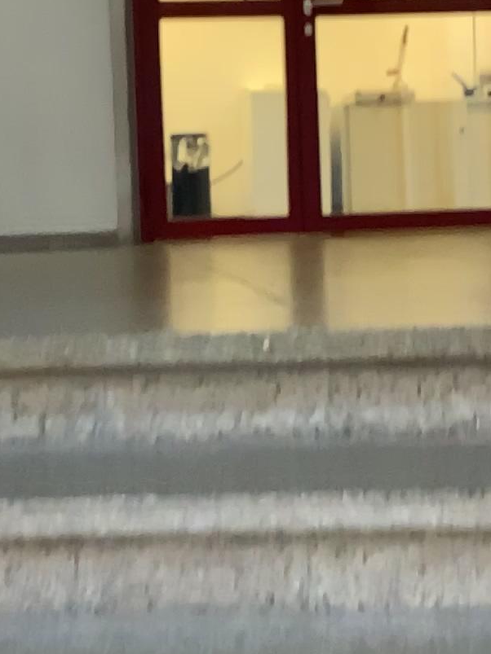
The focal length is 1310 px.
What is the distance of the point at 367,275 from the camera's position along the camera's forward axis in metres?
2.51

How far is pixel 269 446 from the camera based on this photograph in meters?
1.97

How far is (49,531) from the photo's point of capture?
177cm

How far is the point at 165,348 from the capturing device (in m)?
2.01

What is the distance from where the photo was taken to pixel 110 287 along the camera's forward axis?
8.97ft

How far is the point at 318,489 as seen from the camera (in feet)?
5.97

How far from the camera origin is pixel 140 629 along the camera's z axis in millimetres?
1655

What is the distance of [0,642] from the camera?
5.35ft

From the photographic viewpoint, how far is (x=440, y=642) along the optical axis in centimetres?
158
